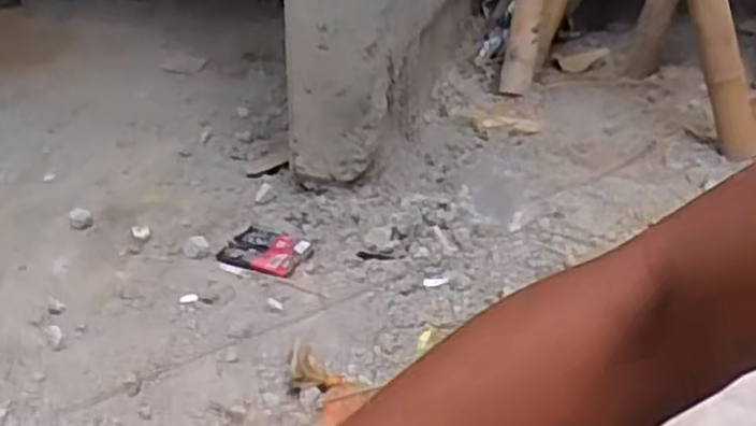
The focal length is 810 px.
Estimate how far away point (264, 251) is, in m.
1.039
